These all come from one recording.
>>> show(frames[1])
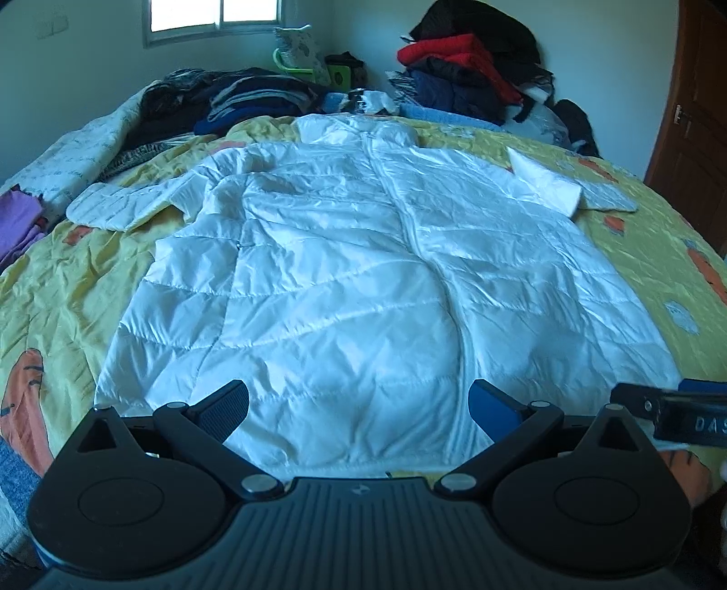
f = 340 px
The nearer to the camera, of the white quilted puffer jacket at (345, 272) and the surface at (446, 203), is the white quilted puffer jacket at (345, 272).
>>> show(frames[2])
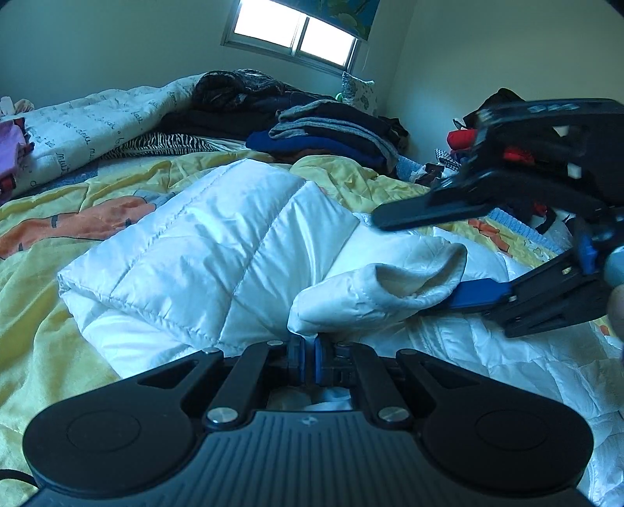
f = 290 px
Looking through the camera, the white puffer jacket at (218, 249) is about 13.9 centimeters away.
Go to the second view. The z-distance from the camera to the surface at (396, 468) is 4.3 centimeters.
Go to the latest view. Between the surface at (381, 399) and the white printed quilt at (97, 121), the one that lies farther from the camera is the white printed quilt at (97, 121).
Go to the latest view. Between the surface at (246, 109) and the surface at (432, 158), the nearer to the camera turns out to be the surface at (246, 109).
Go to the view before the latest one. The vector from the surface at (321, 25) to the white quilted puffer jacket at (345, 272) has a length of 297.8 centimeters.
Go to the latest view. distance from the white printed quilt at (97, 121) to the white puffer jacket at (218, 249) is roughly 54.7 centimeters
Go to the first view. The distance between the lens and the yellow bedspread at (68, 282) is 30.9 centimeters.
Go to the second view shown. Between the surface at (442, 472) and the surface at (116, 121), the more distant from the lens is the surface at (116, 121).
